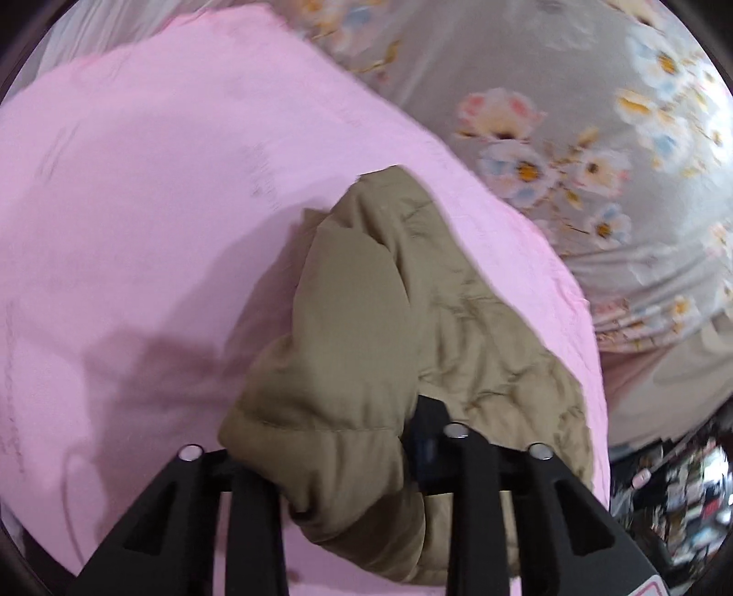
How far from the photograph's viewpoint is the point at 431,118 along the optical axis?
600mm

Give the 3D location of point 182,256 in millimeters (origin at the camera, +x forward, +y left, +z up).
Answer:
(194, 152, 40)

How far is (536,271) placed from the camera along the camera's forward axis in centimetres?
65.9

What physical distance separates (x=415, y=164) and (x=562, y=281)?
0.609 m

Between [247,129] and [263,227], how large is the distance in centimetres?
18.7

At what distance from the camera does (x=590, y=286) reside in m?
0.756

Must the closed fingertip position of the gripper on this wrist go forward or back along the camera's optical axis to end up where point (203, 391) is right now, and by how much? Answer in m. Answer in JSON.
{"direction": "forward", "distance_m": 0.032}

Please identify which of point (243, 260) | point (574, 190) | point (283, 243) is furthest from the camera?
point (574, 190)

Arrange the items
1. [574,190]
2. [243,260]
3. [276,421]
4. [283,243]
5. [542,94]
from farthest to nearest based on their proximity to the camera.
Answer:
[574,190], [542,94], [283,243], [243,260], [276,421]

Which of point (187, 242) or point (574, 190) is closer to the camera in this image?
point (187, 242)

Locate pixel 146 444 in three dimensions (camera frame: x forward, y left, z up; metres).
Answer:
(0.124, 0.143, -0.090)

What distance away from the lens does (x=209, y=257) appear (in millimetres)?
208

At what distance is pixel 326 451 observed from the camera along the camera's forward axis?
6.5 centimetres

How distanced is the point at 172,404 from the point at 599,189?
0.945 m

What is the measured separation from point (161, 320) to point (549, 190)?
34.28 inches

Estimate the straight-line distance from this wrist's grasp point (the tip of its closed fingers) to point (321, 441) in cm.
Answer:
6.5

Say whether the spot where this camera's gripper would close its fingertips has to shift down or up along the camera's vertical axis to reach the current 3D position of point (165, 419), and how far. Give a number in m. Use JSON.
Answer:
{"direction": "down", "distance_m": 0.040}

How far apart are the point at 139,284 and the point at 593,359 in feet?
3.499

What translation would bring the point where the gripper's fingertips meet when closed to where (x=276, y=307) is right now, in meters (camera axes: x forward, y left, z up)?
(0.091, 0.074, 0.033)

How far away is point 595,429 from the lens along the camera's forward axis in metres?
0.522

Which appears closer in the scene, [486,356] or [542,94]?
[486,356]

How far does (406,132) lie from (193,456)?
66.4 cm

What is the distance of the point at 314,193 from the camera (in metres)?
0.319

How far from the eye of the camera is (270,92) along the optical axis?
367 millimetres

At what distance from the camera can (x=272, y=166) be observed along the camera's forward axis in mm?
304

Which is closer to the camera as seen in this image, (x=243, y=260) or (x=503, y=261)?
(x=243, y=260)

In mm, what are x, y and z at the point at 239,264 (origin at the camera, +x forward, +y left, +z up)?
(223, 110, 35)
